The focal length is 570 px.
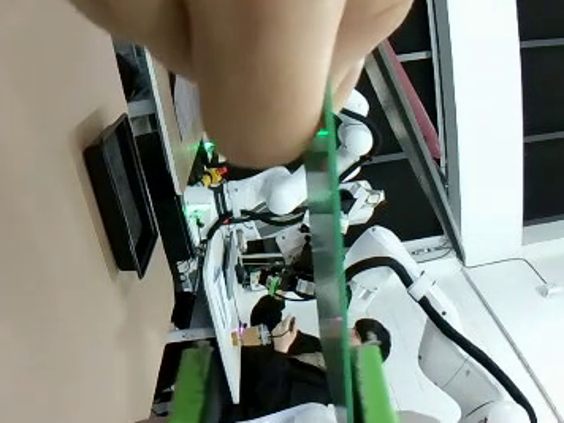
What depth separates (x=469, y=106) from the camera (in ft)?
15.435

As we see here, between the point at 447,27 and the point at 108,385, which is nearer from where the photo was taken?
the point at 108,385

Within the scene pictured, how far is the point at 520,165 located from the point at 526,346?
1776mm

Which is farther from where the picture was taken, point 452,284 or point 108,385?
point 452,284

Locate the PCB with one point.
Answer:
[330,228]

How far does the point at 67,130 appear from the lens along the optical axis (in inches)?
23.44

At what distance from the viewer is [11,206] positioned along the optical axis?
1.441 ft

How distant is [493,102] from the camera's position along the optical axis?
4.698 metres

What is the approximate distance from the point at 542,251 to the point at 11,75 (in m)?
5.457

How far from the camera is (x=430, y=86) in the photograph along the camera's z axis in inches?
192.72

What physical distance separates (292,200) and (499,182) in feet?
12.044

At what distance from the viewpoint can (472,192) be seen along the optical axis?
5018mm

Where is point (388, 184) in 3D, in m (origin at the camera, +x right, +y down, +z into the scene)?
(0.986, -0.250, 5.229)

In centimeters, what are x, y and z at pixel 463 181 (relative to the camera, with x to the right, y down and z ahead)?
(162.6, -27.4, 496.9)

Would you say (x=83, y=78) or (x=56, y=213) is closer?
(x=56, y=213)

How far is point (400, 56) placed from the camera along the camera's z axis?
4758 mm

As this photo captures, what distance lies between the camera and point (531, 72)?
4.784 meters

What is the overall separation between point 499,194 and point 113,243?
4889mm
